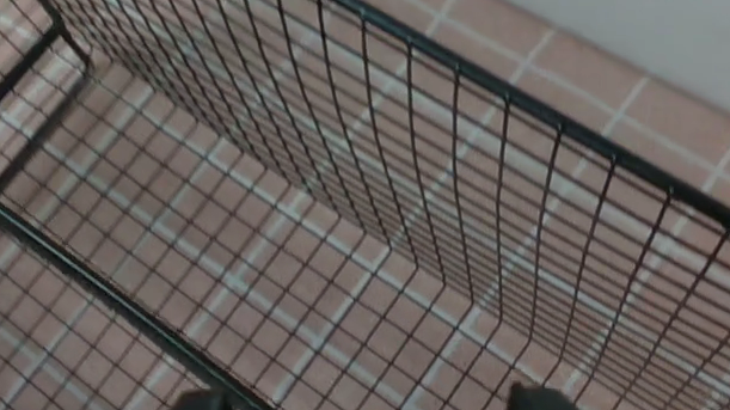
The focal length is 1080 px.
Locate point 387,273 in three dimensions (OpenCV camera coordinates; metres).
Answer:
(0.010, 0.030, 0.485)

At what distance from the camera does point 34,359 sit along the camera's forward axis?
1.606ft

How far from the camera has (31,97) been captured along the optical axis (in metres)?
0.543

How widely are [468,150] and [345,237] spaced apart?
0.071m

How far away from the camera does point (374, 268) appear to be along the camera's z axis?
48.7 centimetres

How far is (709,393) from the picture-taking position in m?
0.448

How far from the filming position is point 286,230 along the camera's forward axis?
499 millimetres

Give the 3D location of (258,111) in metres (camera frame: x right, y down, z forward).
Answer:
(-0.052, -0.045, 0.525)

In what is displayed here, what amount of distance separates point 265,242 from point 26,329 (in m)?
0.116

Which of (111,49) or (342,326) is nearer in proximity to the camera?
(342,326)

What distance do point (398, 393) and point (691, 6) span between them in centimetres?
19.9

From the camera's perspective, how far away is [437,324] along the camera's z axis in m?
0.474

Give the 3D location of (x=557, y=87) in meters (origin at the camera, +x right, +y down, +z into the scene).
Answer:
(0.090, -0.055, 0.508)

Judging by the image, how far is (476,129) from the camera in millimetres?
507

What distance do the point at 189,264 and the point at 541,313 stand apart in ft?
0.527

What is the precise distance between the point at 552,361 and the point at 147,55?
0.808ft

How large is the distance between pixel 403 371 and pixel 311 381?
40mm

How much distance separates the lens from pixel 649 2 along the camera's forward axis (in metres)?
0.447

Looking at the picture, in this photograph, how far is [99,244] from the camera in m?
0.507
